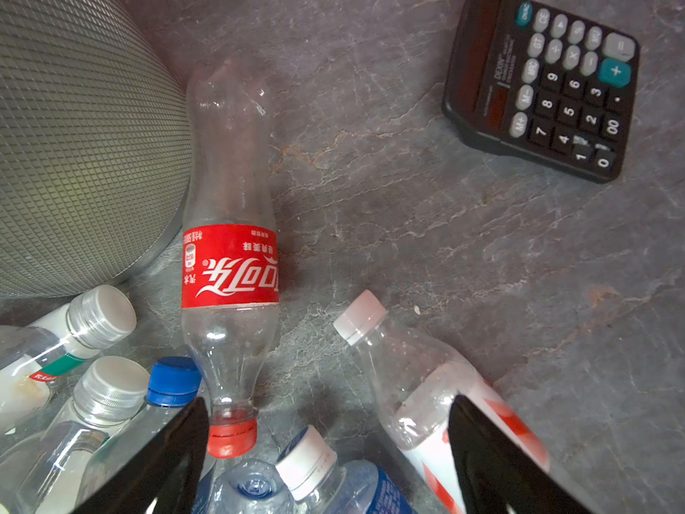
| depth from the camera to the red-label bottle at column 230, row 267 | 16.8 cm |
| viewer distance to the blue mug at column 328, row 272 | no blue mug in view |
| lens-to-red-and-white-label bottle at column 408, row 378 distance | 16.4 cm |
